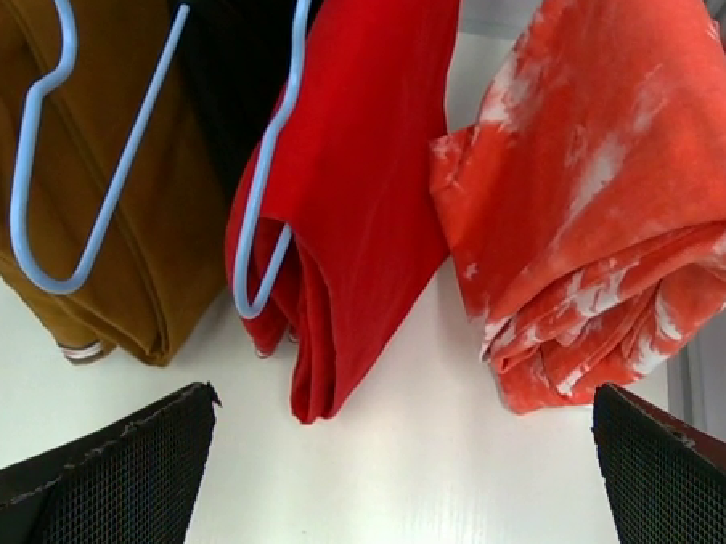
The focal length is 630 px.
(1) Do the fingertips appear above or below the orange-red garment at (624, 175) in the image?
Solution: Below.
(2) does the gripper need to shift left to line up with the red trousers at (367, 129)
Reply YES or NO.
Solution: YES.
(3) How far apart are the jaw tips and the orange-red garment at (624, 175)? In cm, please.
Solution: 18.0 centimeters.
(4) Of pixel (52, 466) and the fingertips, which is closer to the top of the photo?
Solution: The fingertips.
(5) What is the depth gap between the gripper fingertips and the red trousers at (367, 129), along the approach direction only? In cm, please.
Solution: 14.4 centimeters.
